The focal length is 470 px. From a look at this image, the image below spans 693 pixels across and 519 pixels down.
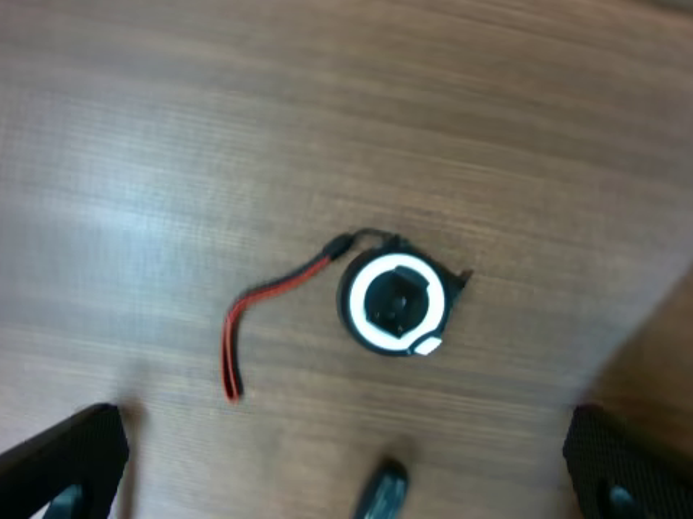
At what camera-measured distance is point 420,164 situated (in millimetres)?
257

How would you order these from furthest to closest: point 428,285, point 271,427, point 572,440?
1. point 271,427
2. point 428,285
3. point 572,440

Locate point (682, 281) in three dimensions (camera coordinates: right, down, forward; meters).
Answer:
(0.190, 0.012, 0.262)

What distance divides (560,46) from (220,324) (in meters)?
0.243

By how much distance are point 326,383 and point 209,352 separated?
2.55 inches

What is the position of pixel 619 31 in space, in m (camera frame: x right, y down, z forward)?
(0.156, -0.130, 0.264)

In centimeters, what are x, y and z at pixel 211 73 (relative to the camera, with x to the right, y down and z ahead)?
(-7.3, -10.1, 25.4)

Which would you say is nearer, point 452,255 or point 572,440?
point 572,440

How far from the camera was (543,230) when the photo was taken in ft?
0.851

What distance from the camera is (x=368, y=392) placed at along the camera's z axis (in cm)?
25.3

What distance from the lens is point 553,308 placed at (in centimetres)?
25.8

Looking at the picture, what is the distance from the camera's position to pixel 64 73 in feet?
0.823

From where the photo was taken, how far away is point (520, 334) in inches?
10.13

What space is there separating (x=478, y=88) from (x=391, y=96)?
4.9cm

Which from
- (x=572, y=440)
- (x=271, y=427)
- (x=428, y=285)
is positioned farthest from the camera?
(x=271, y=427)

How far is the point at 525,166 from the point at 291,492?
8.60 inches

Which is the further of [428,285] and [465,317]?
[465,317]

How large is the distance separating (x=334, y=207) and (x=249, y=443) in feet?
0.440

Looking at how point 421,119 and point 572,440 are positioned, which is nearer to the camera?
point 572,440

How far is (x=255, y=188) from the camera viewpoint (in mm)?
254

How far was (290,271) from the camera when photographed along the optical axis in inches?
9.96

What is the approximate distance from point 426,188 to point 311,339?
0.336ft

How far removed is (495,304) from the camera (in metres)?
0.257
